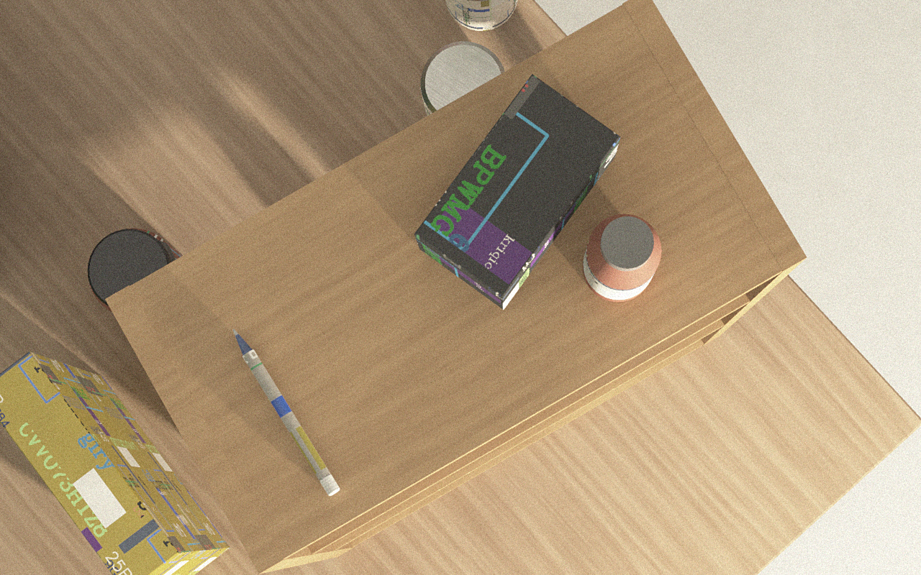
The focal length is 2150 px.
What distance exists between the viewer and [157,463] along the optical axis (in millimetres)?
1858

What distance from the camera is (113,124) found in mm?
1949

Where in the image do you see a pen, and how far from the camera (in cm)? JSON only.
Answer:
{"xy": [287, 417], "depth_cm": 132.5}

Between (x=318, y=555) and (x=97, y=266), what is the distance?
357mm

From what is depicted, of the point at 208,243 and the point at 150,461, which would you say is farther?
the point at 150,461

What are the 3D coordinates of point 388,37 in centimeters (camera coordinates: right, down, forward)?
(-6.6, -22.7, 195.1)

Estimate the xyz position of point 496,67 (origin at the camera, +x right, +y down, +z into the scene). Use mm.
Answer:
(31, -189, 1834)

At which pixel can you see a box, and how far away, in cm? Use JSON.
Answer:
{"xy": [517, 191], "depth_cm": 126.9}

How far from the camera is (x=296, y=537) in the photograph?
1325 mm

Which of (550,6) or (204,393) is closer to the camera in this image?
(204,393)

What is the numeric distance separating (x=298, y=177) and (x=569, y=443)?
1.125 feet

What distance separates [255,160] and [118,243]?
0.188m

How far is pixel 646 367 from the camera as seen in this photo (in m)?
1.708

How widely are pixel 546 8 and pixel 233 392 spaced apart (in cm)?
142.1

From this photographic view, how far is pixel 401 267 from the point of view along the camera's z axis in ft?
4.401

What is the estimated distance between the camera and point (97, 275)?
1.803 m

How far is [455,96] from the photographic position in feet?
6.011

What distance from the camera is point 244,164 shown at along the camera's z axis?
1942 mm

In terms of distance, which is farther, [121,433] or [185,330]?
[121,433]
